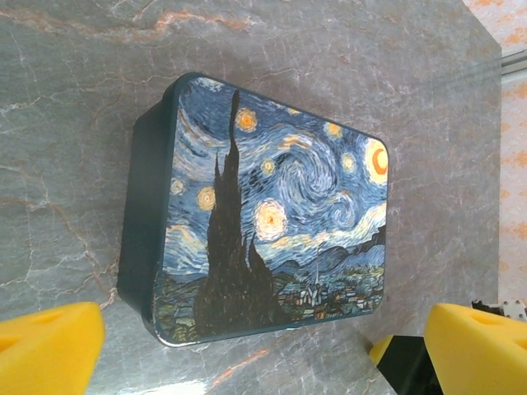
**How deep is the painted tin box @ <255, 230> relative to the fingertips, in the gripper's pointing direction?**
about 0.078 m

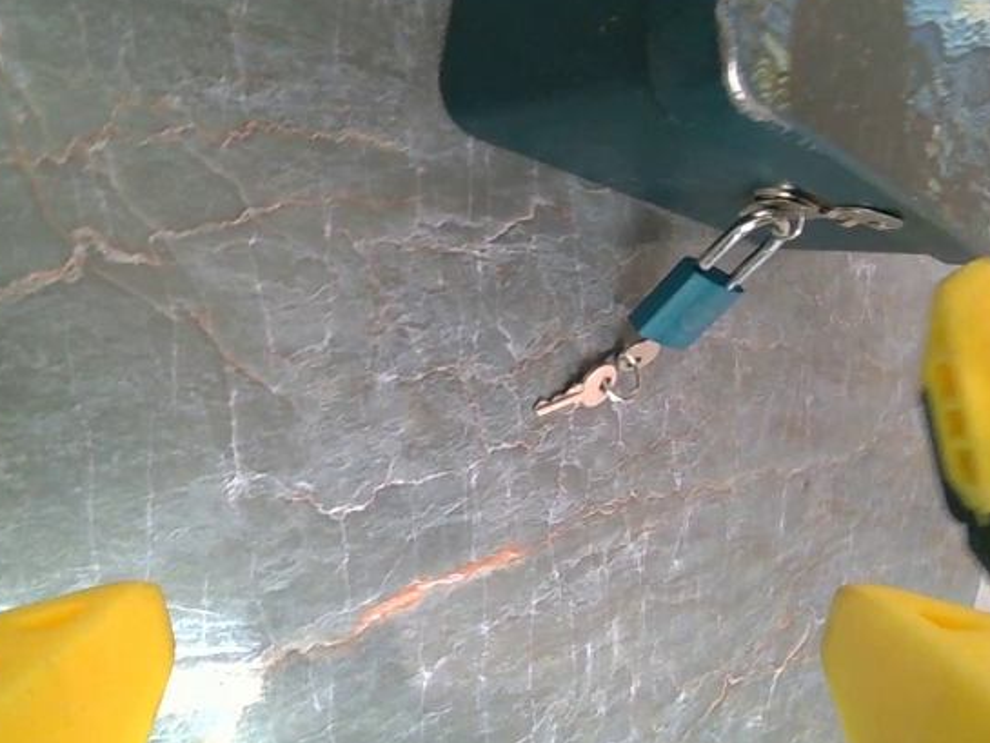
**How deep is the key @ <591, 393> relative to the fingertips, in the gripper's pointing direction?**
about 0.115 m

